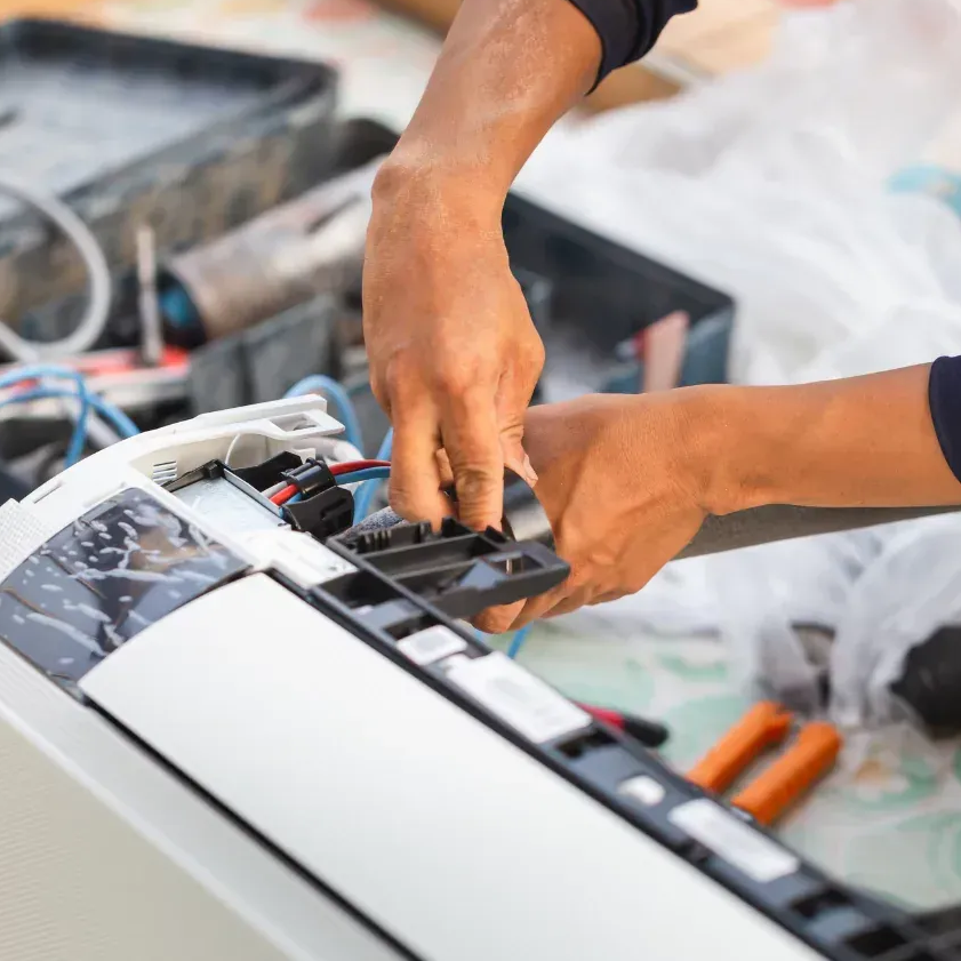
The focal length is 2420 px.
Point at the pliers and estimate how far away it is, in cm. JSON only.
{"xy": [782, 768], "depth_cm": 164.1}
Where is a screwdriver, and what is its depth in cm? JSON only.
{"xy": [630, 726], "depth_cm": 166.2}
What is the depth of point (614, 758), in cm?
110.5
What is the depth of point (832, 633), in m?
1.746
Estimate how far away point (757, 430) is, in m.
1.312
